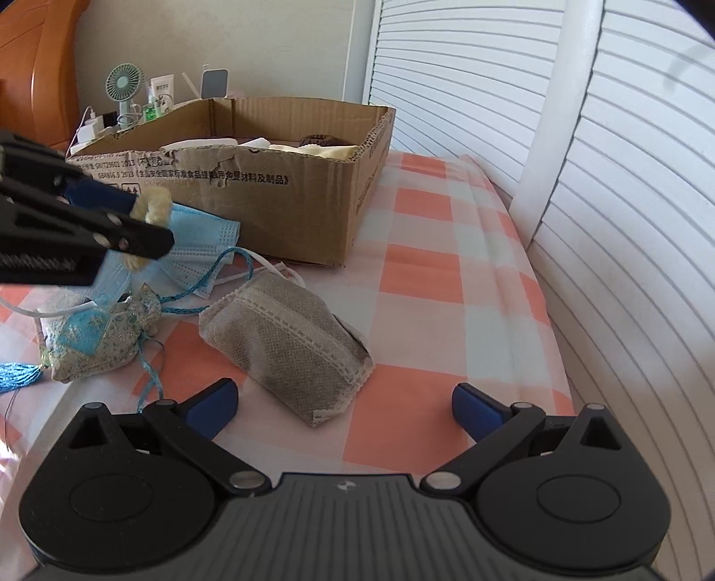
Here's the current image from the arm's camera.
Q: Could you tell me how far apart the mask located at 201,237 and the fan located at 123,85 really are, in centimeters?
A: 76.0 centimeters
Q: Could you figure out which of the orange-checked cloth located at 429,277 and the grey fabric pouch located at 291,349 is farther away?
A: The orange-checked cloth
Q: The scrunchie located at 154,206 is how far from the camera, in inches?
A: 5.8 inches
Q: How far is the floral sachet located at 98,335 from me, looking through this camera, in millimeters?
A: 136 millimeters
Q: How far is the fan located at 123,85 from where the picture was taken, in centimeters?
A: 53.6 centimeters
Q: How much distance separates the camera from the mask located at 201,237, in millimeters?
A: 185 millimeters
